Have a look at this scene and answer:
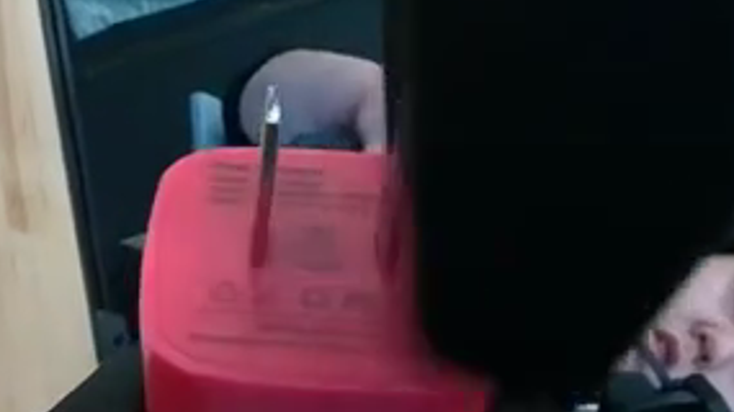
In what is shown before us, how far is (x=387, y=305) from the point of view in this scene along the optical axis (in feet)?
0.242

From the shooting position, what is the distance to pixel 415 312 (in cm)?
7.1

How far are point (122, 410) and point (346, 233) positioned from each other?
0.028 metres

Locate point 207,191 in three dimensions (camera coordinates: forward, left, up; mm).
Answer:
(80, 16, 1)

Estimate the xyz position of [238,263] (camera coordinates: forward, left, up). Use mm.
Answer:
(74, 12, -5)

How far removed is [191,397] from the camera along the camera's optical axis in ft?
0.225

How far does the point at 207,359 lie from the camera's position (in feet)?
0.222

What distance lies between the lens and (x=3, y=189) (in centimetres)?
26.3

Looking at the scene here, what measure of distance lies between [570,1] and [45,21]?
316 mm

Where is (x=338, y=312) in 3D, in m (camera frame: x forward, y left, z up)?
(0.072, 0.003, -0.009)

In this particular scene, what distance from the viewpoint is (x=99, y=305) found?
31.1cm

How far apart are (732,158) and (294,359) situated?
35mm

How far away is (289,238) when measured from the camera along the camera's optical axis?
0.252ft

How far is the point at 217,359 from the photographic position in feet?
0.222

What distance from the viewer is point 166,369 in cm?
6.7

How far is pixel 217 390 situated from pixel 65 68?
29.8 centimetres
